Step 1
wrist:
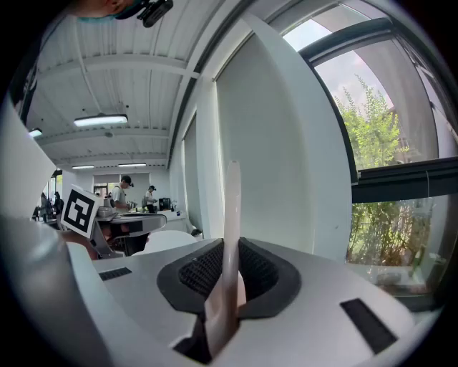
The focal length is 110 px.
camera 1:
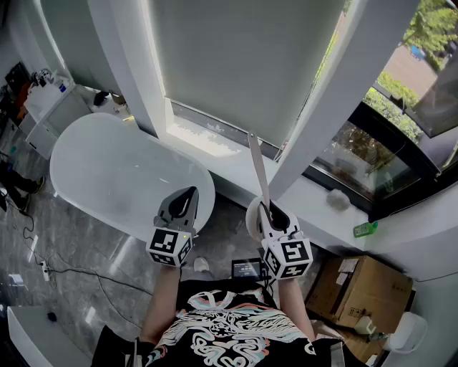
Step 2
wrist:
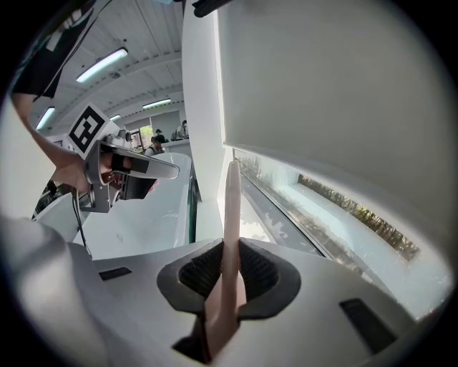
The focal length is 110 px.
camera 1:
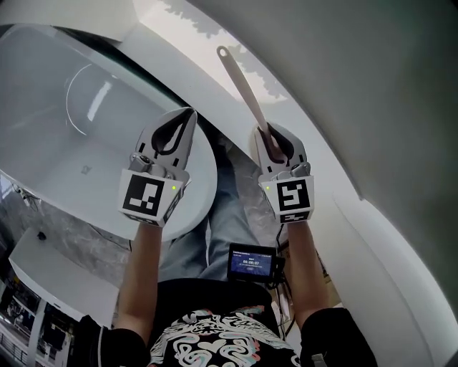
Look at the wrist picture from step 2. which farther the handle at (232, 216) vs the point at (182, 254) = The handle at (232, 216).
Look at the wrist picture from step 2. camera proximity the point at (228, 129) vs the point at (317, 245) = The point at (317, 245).
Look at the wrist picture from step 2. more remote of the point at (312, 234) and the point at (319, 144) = The point at (312, 234).
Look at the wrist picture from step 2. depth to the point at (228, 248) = 9.8 centimetres.
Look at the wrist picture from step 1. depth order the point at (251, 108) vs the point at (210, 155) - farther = The point at (210, 155).
